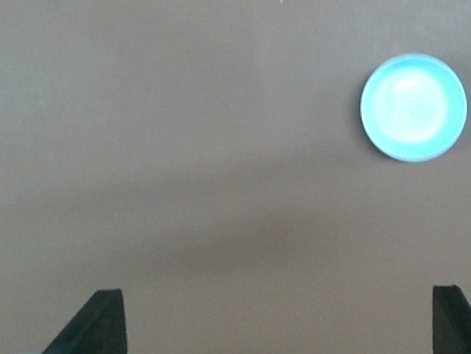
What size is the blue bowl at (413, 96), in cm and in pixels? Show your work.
Actual span ≈ 12.6 cm
Edges: (413, 54), (413, 161)
Apparent span = 161 − 54 = 107 px
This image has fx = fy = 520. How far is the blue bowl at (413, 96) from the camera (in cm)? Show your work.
Depth = focal length × actual span ÷ apparent span = 520 × 12.6 ÷ 107 = 61.2 cm
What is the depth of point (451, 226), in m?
0.644
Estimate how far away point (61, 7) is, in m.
0.661
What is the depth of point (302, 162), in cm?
65.1
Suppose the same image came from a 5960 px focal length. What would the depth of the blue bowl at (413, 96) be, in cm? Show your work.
Depth = focal length × actual span ÷ apparent span = 5960 × 12.6 ÷ 107 = 701.8 cm
